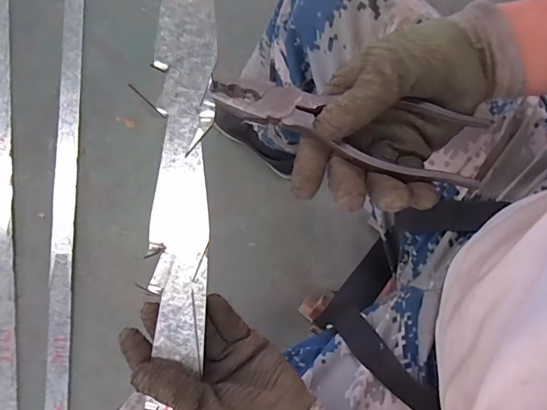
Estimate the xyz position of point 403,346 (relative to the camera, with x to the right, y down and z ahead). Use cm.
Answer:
(12.6, 13.7, 42.0)

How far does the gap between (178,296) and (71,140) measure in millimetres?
702

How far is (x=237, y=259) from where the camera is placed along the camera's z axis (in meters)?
0.867

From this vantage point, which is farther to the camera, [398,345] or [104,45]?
[104,45]

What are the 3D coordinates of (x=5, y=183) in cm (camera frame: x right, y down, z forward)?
(-55.2, -4.4, 89.2)

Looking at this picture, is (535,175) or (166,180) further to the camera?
(535,175)

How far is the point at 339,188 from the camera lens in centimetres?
28.9

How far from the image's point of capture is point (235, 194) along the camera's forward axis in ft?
2.911

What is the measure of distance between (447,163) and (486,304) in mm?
183

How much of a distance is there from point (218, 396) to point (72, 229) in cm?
65.6

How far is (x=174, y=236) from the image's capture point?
331 millimetres

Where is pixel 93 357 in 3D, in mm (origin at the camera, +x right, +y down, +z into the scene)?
(-346, 293, 832)

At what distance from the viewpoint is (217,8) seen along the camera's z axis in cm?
97.3

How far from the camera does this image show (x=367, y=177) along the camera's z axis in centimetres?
29.9

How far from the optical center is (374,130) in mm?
316

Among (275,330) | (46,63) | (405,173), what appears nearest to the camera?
(405,173)

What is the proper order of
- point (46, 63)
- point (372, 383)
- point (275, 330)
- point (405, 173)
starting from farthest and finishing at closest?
point (46, 63) → point (275, 330) → point (372, 383) → point (405, 173)

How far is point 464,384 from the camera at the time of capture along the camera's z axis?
314 millimetres

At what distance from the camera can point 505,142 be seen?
432 millimetres

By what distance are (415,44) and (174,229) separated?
8.41 inches

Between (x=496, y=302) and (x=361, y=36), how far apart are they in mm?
278

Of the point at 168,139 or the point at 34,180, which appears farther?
the point at 34,180

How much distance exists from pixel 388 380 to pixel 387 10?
35.6 centimetres
